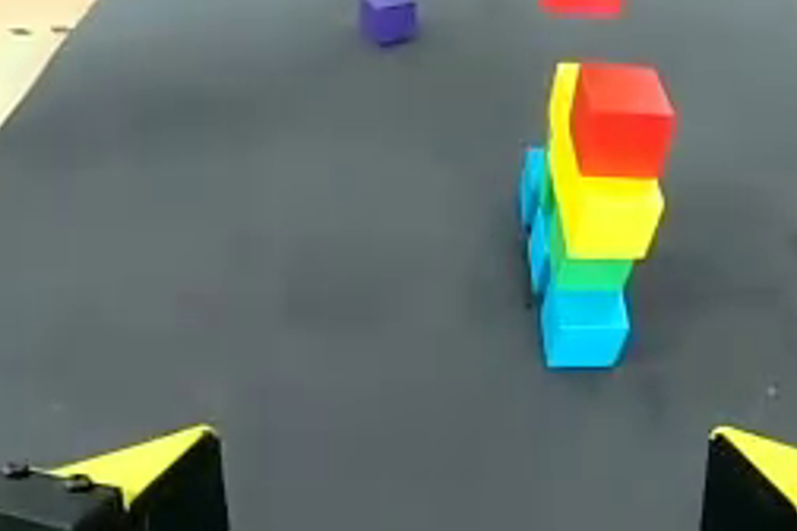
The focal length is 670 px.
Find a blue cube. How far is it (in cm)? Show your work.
Pixel: (583, 323)
Edge pixels: (542, 328), (627, 328)
Size in pixels = 627 - 542 = 85 px
True size ~ 3.5 cm
Distance from the camera = focal length * true size / size in pixels = 670 * 3.5 / 85 = 27.6 cm
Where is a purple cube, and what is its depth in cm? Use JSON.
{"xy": [387, 14], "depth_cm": 44.4}
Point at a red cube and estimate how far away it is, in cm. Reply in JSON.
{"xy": [627, 118], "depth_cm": 22.5}
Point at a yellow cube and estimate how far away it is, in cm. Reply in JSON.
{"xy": [605, 213], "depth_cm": 23.8}
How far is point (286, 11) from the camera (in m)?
0.483
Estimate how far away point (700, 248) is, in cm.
34.6
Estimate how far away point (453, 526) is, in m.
0.228
